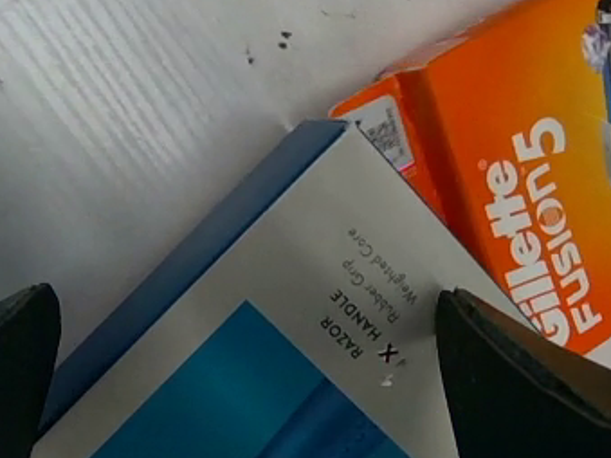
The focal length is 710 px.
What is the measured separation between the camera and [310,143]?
0.15m

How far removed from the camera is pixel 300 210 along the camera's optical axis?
13.9 centimetres

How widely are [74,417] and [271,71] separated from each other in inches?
3.91

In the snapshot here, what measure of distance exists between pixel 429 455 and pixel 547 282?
6.9 cm

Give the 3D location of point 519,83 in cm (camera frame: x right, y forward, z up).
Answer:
(5.6, 18.8, 3.8)

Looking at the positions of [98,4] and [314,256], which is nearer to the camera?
[314,256]

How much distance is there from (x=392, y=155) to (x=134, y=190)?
66 mm

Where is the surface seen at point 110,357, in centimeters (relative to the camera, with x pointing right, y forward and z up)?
(-3.8, 13.8, -2.5)

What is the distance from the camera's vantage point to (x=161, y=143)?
17.7cm

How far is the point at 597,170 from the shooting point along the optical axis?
20.1 centimetres

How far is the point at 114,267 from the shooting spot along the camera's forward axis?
0.578ft

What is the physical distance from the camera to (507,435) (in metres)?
0.11

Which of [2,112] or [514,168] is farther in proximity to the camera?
[514,168]

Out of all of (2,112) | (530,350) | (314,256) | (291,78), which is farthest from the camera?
(291,78)

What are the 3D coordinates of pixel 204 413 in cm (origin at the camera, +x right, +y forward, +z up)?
(-2.0, 14.0, -3.6)

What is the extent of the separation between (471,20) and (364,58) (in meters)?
0.04

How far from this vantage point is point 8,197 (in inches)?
6.47

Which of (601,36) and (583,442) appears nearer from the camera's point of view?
(583,442)

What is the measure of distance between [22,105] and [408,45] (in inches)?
4.11

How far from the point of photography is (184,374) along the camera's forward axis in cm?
13.7

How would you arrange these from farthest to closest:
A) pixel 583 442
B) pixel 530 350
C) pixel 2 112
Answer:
pixel 2 112 → pixel 530 350 → pixel 583 442

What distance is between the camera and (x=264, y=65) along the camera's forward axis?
184mm

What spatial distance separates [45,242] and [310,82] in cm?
8.0
